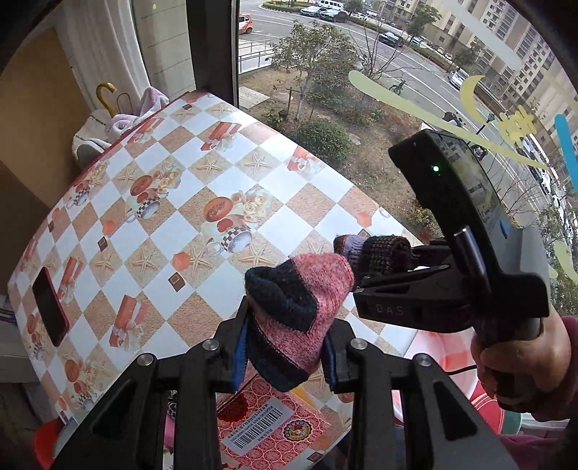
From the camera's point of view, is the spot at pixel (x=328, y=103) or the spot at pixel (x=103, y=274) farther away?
The spot at pixel (x=328, y=103) lies farther out.
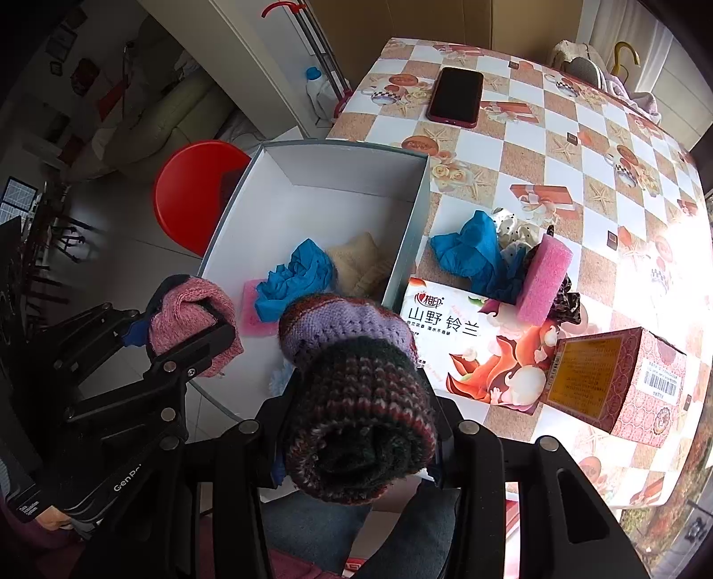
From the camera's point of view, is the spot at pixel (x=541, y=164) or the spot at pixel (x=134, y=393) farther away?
The spot at pixel (x=541, y=164) lies farther out.
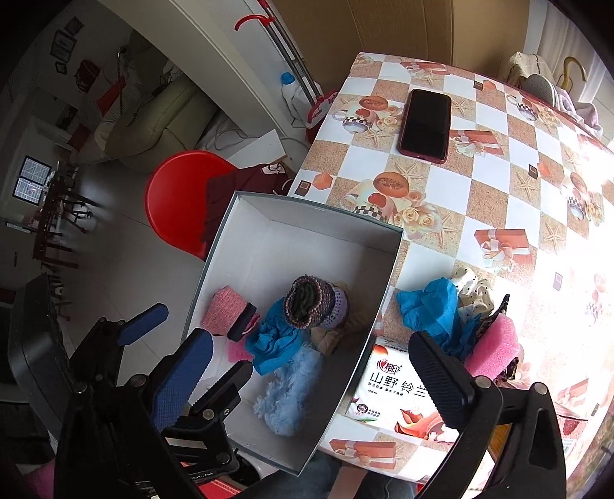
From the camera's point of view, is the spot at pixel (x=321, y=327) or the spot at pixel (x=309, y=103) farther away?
The spot at pixel (x=309, y=103) lies farther out.
